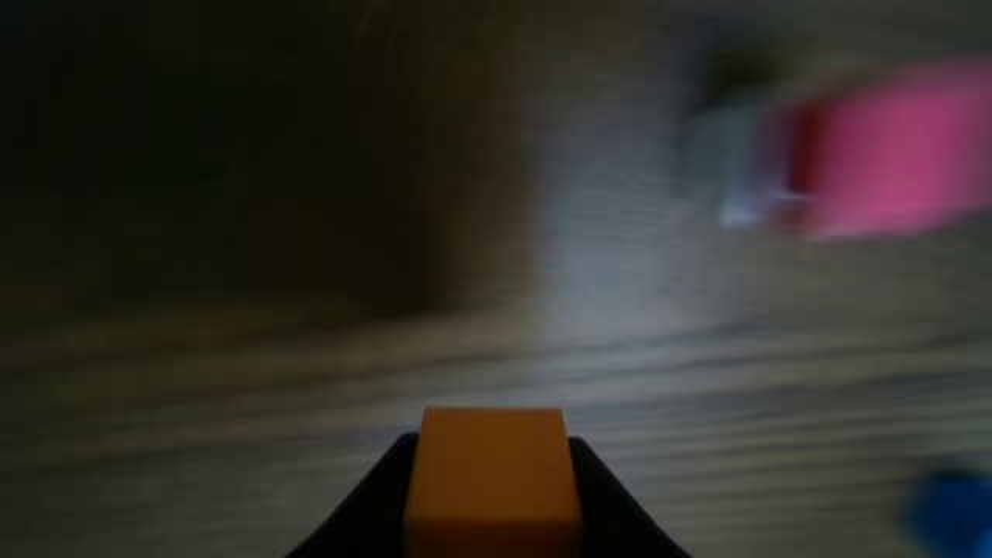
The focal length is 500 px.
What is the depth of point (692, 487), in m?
0.180
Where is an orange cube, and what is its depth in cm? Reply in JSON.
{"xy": [493, 495], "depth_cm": 7.2}
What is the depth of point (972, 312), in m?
0.169
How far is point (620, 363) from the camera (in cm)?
16.2
